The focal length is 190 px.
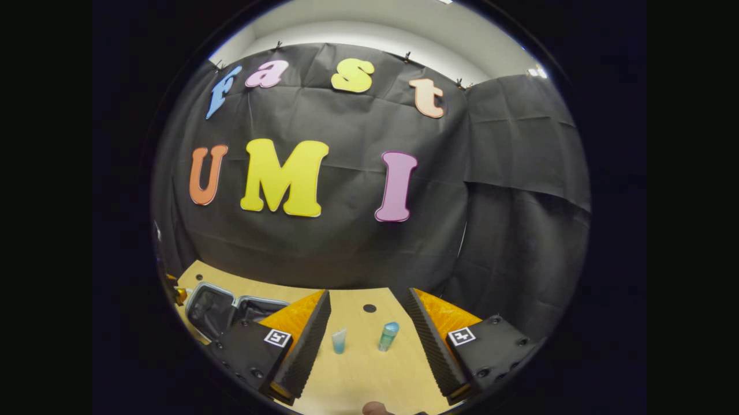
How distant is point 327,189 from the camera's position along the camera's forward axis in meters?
0.709

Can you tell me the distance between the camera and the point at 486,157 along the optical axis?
0.763 metres

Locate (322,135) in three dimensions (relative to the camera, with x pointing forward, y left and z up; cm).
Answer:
(65.9, 17.0, 40.2)

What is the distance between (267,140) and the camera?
24.24 inches

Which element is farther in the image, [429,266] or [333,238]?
[429,266]

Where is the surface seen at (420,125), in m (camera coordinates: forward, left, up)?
(0.707, -0.242, 0.498)

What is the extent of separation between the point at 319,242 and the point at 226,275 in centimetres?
51.8

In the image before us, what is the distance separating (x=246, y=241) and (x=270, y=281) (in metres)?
0.234

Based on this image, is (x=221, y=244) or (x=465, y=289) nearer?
(x=221, y=244)

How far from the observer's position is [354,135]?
678 mm

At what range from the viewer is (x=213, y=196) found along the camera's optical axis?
2.042 ft

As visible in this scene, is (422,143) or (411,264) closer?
(422,143)

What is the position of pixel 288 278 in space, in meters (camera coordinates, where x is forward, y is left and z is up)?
(0.763, 0.344, -0.271)

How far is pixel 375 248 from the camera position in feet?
2.648

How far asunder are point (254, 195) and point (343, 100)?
578 millimetres

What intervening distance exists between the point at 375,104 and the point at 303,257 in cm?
80.6

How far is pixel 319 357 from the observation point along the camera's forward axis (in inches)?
16.41

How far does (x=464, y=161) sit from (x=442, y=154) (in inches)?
6.67

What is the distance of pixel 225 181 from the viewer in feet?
2.028

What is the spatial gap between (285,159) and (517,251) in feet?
3.543

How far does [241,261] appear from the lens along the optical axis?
0.698 m
